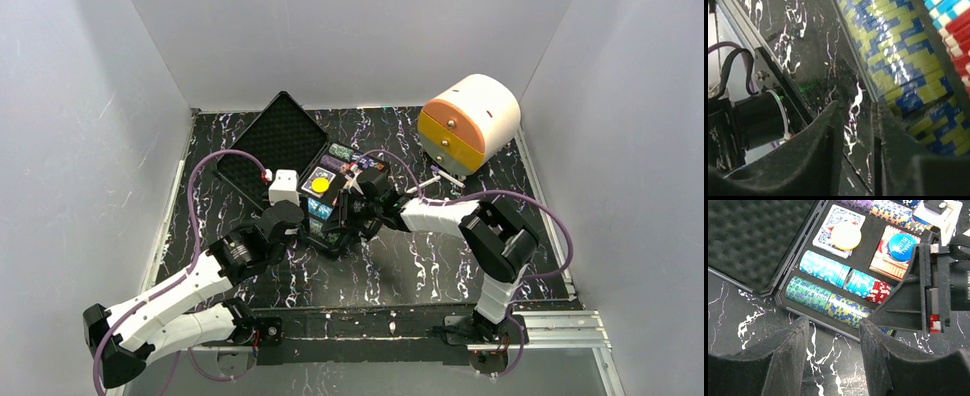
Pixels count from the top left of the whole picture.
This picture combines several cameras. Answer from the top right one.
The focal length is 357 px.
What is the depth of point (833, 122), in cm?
11.8
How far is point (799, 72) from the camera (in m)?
0.395
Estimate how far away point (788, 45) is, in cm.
40.6
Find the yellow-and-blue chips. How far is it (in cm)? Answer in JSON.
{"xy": [887, 29], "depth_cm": 14.5}
